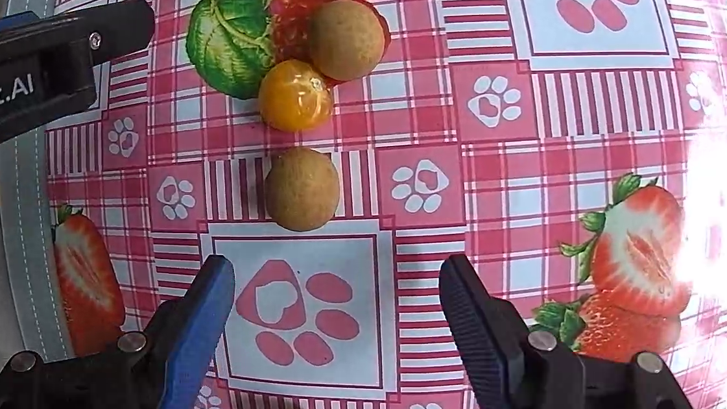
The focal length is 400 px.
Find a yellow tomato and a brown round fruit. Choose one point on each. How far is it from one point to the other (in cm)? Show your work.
Yellow tomato: pixel (294, 95), depth ~ 12.7 cm
Brown round fruit: pixel (302, 189), depth ~ 12.4 cm
Offset in the image plane ~ 3.0 cm
Depth offset = 12.7 - 12.4 = 0.3 cm
Straight-line distance = sqrt(offset in the image plane**2 + depth offset**2) = sqrt(3.0**2 + 0.3**2) = 3.0 cm
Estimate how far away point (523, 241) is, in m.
0.129
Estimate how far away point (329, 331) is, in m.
0.142
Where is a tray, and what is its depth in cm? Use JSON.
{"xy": [28, 173], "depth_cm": 16.1}
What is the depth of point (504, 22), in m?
0.133
